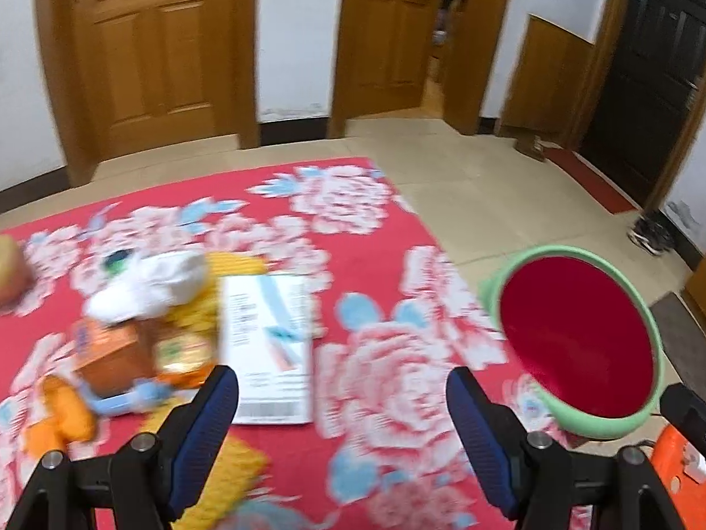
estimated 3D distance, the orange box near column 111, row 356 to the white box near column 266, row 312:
10.3 centimetres
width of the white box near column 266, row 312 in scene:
5.4 centimetres
